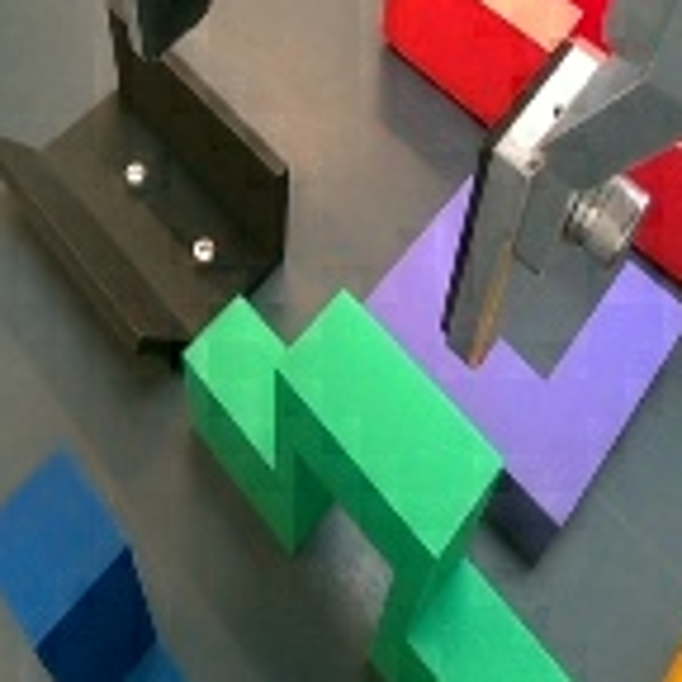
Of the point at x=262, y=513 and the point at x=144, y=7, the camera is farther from the point at x=262, y=513.
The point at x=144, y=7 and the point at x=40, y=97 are 0.247 m apart.
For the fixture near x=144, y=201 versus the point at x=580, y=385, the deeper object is the fixture near x=144, y=201.
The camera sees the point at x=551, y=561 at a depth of 0.303 m.
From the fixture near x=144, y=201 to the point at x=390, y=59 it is 0.153 m.
